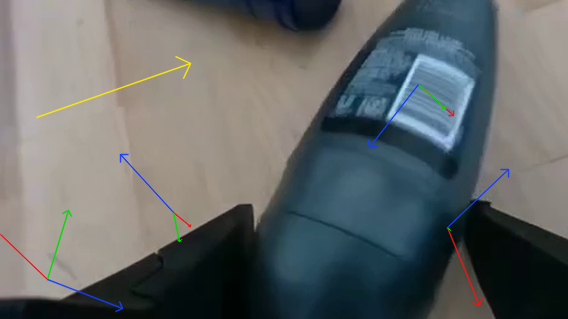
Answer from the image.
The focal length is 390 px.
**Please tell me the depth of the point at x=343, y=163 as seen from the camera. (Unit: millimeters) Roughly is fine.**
roughly 86 mm

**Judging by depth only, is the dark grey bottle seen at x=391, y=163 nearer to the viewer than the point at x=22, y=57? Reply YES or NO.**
YES

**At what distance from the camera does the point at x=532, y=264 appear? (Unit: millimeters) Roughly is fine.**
roughly 75 mm

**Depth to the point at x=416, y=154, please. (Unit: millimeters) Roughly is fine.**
roughly 85 mm

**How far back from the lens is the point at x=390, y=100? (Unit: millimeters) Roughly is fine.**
roughly 89 mm

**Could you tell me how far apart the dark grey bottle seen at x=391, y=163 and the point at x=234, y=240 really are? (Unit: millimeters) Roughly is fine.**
roughly 39 mm

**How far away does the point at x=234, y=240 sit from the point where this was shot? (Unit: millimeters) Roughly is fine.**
roughly 92 mm

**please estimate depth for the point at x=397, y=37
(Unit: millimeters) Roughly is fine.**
roughly 97 mm

